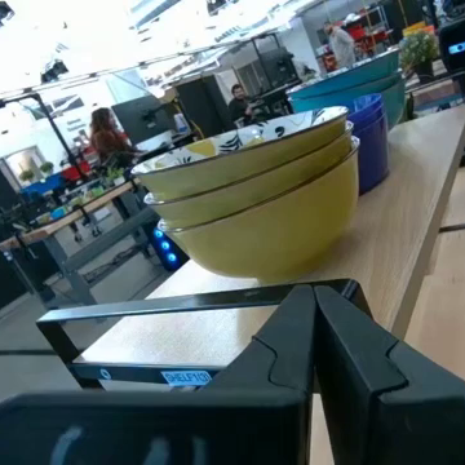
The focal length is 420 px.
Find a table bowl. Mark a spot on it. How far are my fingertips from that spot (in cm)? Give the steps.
Where the fingertips would meet: pixel (319, 309), depth ≈ 11.0 cm
Table bowl: pixel (268, 244), depth ≈ 20.4 cm
Forward = object depth - fingertip depth = 20.4 - 11.0 = 9.4 cm
Right of the fingertips ≈ -1.6 cm
Down from the fingertips ≈ -1.5 cm
Total distance = √(forward² + right² + down²) = √(9.4² + (-1.6)² + (-1.5)²) = 9.7 cm
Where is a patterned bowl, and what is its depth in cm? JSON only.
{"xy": [233, 155], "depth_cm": 18.0}
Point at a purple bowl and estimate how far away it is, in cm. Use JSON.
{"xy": [373, 150], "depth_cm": 31.6}
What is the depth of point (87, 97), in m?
4.067
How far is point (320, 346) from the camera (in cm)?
8.9
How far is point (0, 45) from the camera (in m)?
3.788
